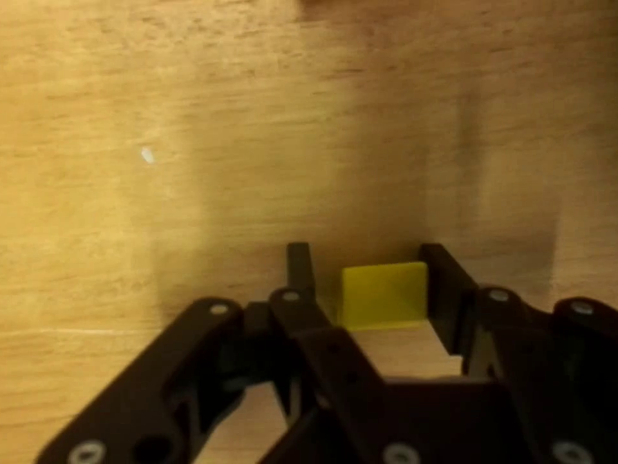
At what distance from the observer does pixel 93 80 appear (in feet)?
0.482

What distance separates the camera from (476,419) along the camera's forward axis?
0.087 metres

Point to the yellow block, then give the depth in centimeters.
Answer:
(385, 297), 15.5 centimeters

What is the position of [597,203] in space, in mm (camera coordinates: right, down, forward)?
(100, -10, 169)

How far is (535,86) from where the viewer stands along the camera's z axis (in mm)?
157

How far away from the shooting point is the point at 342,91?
153mm

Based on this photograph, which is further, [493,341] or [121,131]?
[121,131]

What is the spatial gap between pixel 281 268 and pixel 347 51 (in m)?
0.075

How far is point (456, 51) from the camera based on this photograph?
0.500ft

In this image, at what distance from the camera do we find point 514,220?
0.552 ft

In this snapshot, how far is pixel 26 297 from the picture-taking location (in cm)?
16.4

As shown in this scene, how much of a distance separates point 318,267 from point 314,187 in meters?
0.029

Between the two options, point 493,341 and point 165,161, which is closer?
point 493,341

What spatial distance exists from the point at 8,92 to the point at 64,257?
0.184 ft

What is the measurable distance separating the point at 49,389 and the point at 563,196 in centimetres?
19.9

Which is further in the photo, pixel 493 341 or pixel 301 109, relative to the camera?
pixel 301 109

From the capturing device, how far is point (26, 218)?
156 millimetres

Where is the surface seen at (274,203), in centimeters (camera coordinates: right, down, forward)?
(-1.2, -1.0, 16.1)
